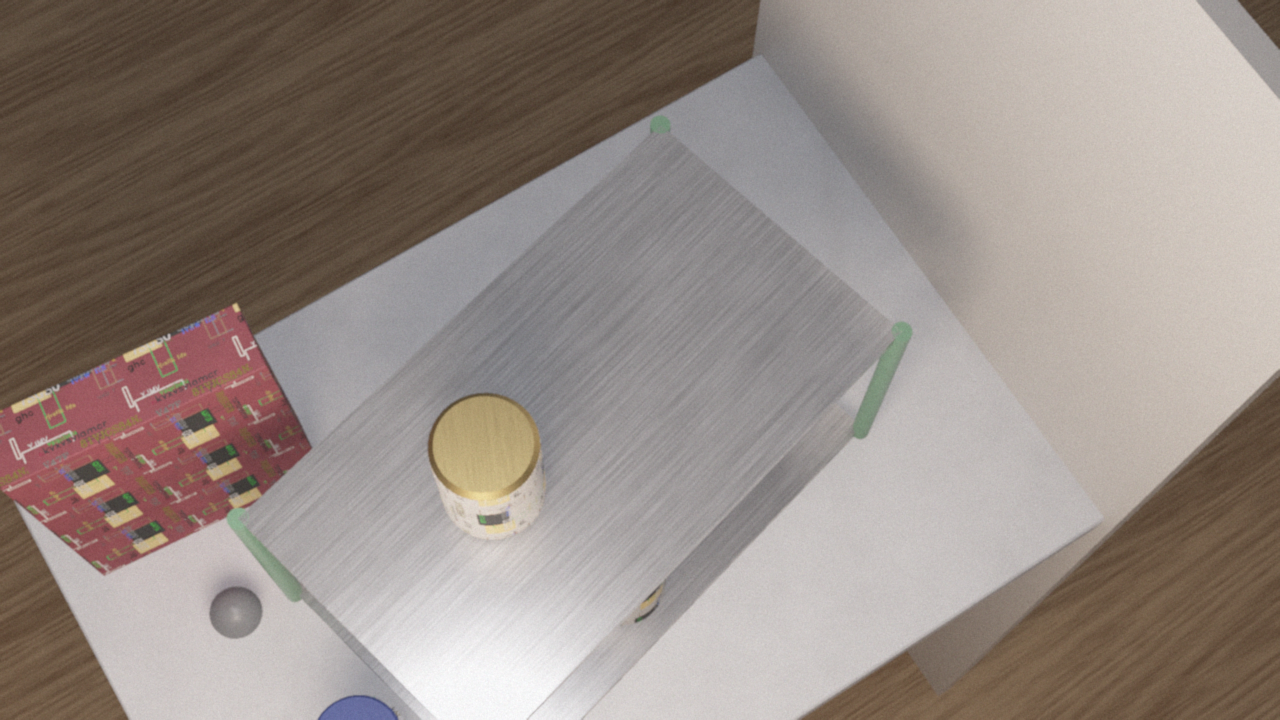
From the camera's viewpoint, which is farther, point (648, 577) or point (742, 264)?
point (742, 264)

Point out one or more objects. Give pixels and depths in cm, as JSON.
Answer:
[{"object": "can", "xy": [488, 465], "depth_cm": 114.6}]

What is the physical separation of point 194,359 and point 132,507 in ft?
0.578

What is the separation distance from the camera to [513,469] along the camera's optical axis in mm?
1145

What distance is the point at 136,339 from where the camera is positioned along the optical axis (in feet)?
8.070

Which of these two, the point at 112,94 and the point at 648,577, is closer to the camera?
the point at 648,577

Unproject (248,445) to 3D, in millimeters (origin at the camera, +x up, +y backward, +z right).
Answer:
(-66, -1371, -304)

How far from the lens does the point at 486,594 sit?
4.029 ft

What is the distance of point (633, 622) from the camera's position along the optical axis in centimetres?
144.0

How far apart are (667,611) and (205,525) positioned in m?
0.394

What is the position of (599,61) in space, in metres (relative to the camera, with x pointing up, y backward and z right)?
(0.444, -2.621, -0.060)

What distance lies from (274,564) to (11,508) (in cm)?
117.1

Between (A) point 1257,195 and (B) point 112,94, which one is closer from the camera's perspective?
(A) point 1257,195

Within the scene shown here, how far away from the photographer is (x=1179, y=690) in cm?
231.0

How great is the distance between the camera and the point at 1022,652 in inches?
91.52

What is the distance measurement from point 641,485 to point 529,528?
85 millimetres

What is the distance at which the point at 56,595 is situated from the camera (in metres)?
2.334

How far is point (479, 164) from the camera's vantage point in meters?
2.560
